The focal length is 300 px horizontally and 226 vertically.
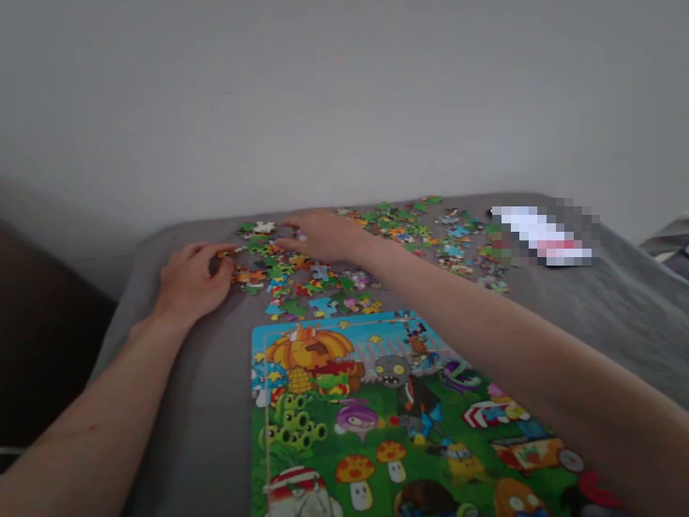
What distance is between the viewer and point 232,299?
0.348 m

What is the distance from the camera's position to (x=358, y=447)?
0.246 meters

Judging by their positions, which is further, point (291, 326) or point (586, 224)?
point (586, 224)

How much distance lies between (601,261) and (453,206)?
8.65 inches

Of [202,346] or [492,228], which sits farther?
[492,228]

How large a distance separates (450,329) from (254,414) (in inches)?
7.52

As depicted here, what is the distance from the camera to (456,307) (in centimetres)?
25.5

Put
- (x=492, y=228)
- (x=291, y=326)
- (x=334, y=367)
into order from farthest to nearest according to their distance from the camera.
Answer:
(x=492, y=228) → (x=291, y=326) → (x=334, y=367)

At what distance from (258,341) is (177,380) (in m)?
0.083

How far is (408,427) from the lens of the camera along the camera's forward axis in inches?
10.24

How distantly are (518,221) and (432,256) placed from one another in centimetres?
15.5

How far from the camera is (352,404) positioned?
271mm

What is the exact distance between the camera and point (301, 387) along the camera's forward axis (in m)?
0.279

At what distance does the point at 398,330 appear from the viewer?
13.09 inches

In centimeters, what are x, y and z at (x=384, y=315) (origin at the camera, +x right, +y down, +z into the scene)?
(4.5, 8.6, 34.5)

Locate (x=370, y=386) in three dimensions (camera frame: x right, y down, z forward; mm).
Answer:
(23, 158, 285)

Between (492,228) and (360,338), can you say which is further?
(492,228)

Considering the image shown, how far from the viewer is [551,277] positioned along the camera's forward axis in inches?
15.92

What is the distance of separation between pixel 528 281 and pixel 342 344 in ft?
0.853

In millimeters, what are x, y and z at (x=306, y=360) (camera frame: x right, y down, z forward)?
(-38, 134, 299)

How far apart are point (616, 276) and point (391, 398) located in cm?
35.7

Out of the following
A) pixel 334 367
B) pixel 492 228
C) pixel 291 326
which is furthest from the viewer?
pixel 492 228

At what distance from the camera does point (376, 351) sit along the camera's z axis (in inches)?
12.25
